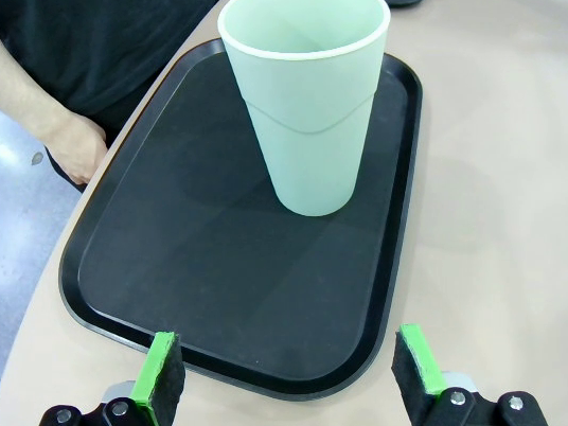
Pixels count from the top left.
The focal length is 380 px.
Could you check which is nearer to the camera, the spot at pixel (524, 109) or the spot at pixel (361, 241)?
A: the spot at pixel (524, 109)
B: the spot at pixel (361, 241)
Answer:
B
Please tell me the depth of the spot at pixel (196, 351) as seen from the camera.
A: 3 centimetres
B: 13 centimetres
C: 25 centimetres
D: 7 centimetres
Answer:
C
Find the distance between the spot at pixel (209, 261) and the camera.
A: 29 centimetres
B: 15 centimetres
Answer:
A
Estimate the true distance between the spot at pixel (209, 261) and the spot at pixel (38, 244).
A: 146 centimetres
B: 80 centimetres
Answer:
A
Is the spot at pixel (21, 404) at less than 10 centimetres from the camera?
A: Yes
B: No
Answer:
B
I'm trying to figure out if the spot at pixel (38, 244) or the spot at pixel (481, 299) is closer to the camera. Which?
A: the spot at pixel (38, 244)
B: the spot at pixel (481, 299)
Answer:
B
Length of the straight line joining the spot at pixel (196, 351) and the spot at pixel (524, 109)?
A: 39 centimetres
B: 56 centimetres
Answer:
A
